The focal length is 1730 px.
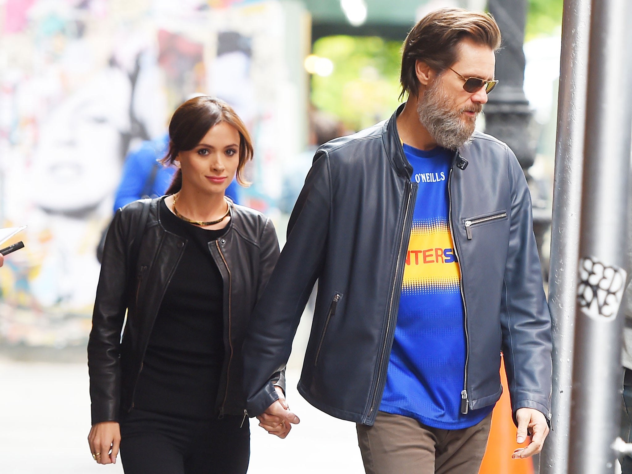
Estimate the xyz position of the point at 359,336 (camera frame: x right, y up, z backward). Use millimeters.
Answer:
(149, -340, -5906)

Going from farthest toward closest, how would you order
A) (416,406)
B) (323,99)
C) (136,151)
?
1. (323,99)
2. (136,151)
3. (416,406)

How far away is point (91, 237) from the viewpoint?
68.1ft

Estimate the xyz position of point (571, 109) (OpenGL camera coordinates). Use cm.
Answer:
(81, 40, -549)

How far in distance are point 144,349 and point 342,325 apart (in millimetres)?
1046

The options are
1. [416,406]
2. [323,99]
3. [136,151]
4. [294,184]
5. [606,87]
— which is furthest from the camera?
[323,99]

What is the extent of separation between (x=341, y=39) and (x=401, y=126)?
37998 millimetres

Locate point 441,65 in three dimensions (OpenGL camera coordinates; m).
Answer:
(0.44, 0.60, -6.07)

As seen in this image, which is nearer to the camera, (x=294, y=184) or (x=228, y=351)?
(x=228, y=351)

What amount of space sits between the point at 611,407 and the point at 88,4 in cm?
1636

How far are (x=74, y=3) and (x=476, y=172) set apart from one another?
15.1 meters

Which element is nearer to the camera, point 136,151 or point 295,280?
point 295,280

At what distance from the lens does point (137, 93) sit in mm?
20531

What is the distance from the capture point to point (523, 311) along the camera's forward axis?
6.15 metres

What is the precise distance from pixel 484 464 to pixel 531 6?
100 ft

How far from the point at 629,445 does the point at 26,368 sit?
12761mm

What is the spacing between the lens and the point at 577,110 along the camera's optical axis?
5.46 m

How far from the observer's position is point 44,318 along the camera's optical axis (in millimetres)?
20687

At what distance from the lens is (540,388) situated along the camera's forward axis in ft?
19.5

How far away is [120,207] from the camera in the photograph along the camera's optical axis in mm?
7449

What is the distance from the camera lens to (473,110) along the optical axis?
6043 mm

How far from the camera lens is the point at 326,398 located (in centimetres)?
603

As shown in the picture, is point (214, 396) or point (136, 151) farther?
point (136, 151)
